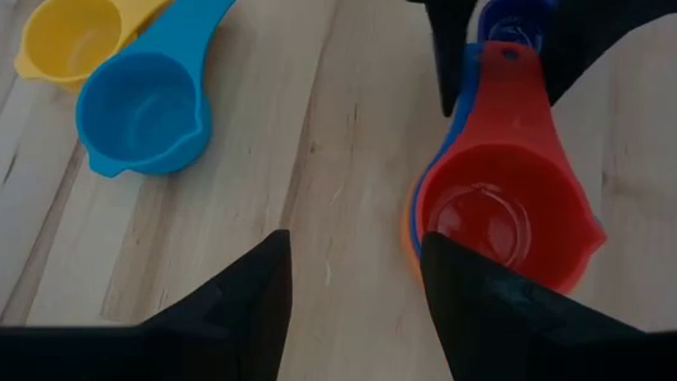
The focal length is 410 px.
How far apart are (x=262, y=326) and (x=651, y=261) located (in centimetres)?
25.7

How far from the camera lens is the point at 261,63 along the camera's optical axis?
274 mm

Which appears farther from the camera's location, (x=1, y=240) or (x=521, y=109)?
(x=1, y=240)

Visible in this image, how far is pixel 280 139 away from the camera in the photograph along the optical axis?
0.262m

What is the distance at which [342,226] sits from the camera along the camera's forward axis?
249 mm

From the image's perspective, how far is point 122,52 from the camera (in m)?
0.237

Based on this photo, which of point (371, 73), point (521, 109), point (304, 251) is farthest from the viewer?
point (371, 73)

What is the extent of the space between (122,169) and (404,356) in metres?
0.189

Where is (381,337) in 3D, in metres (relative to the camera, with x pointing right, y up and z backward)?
(0.024, -0.084, -0.235)

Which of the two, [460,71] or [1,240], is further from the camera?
[1,240]

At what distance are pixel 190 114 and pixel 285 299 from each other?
201 millimetres

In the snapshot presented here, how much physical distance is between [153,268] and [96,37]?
0.166 m

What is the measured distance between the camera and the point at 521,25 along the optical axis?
0.263 meters

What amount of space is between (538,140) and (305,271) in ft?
0.470

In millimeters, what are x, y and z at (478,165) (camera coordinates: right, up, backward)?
(66, 12, -195)

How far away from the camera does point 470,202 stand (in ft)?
0.683

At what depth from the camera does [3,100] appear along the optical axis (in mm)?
273

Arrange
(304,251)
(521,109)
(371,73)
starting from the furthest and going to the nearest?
(371,73) → (304,251) → (521,109)

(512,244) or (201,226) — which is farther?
(201,226)

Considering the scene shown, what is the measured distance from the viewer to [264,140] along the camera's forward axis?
0.262 metres

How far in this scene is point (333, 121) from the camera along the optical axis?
0.264 meters

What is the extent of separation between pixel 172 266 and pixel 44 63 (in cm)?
15.3

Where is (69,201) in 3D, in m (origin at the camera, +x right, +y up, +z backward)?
(-0.173, -0.007, -0.256)
